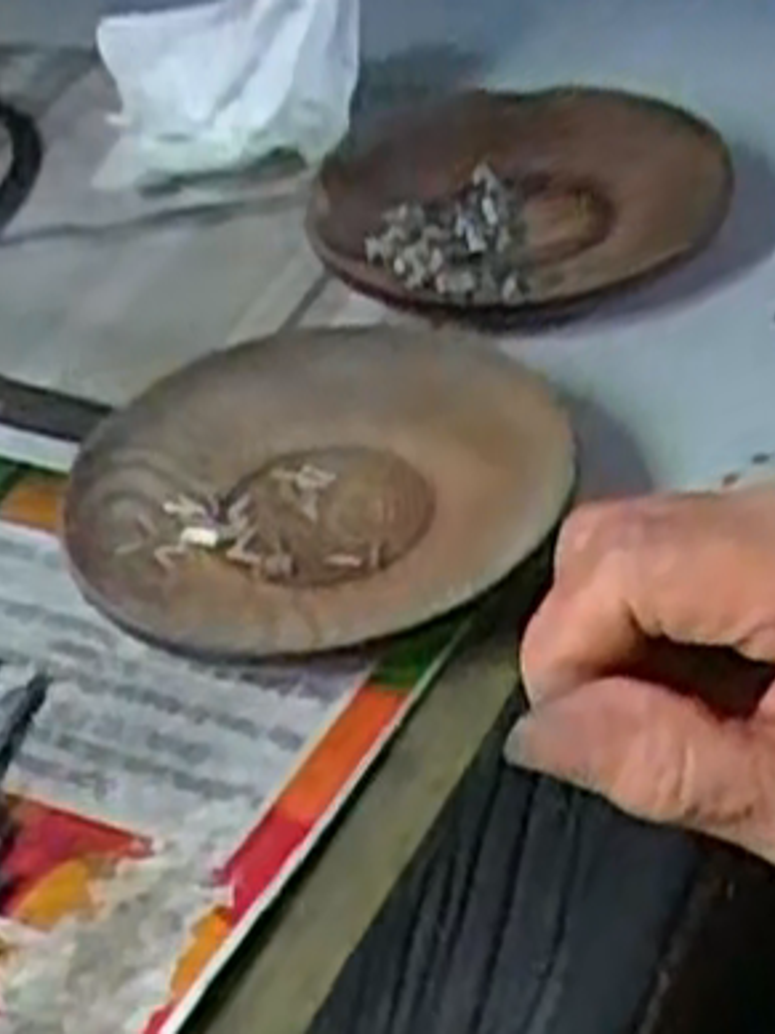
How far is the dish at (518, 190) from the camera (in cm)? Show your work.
Edge pixels: (308, 212), (731, 198)
True size ≈ 11.7 cm
Size in pixels = √((731 - 308)² + (212 - 198)²) = 423 px
Focal length ≈ 1940 px
Distance = focal length · true size / size in pixels = 1940 · 11.7 / 423 = 53.7 cm
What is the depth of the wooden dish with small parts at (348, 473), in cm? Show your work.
Edge pixels: (68, 561), (569, 416)
True size ≈ 12.1 cm
Size in pixels = √((569 - 68)² + (561 - 416)²) = 522 px
Distance = focal length · true size / size in pixels = 1940 · 12.1 / 522 = 45.0 cm
